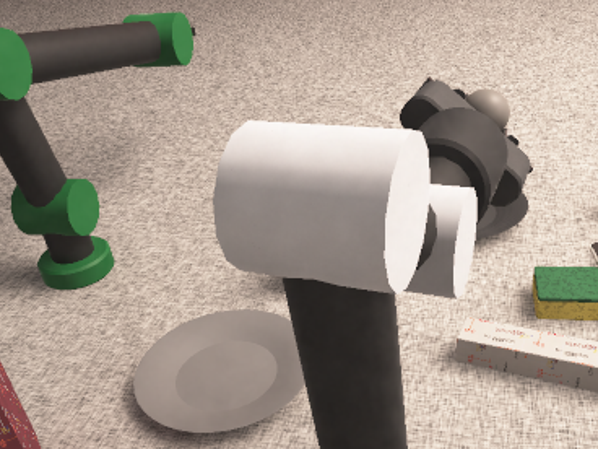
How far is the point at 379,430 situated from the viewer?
31.5cm

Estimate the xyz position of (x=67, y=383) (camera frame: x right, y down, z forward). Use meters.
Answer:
(-0.292, 0.200, 0.832)

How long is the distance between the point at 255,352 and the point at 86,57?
0.490 metres

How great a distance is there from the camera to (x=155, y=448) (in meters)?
0.719

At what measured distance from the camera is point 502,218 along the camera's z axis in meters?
1.038

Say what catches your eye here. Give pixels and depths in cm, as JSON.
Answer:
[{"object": "box", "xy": [553, 358], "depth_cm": 71.7}, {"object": "plate", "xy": [220, 371], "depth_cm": 81.1}, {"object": "sponge", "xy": [582, 293], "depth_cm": 81.2}]

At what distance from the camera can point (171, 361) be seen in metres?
0.830

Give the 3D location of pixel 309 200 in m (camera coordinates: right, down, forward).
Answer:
(0.004, -0.008, 0.237)

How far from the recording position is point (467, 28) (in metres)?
2.025

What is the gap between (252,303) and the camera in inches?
36.82

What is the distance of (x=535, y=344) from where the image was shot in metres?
0.740

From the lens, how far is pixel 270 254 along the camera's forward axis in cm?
25.3
